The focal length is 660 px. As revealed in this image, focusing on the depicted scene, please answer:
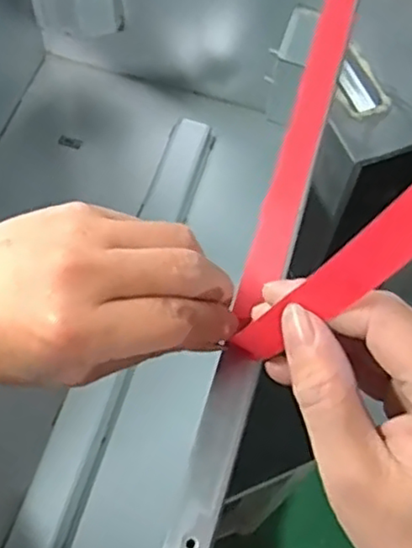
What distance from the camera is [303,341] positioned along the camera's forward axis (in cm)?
21.1

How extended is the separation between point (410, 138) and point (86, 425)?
2.225 feet

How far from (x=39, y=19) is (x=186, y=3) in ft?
0.463

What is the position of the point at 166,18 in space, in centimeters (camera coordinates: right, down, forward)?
(-3.8, -25.2, 65.1)

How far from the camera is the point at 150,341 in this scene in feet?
0.726

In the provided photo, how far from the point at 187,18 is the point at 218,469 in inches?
20.51

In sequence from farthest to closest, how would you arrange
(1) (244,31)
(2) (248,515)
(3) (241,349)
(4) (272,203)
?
(2) (248,515)
(1) (244,31)
(4) (272,203)
(3) (241,349)

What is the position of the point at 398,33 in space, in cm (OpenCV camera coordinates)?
(29.5, -37.0, 101.0)

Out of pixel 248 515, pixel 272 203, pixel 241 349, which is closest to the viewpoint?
pixel 241 349

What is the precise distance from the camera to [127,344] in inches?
8.52

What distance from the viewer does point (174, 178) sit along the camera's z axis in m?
0.660

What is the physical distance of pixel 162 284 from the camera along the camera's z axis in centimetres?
22.2

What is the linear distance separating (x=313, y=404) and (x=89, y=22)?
517 millimetres

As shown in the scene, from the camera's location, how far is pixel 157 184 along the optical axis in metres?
0.658

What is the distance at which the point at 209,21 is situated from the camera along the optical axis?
2.118 ft

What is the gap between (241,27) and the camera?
64.5 centimetres

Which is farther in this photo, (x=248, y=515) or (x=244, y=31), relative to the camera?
(x=248, y=515)

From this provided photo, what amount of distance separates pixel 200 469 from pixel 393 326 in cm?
8.8

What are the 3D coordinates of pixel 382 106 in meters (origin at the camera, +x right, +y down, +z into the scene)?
(0.264, -0.251, 0.987)

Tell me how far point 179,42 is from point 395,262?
545 millimetres

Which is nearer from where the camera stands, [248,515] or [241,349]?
[241,349]

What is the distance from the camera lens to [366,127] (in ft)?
3.190
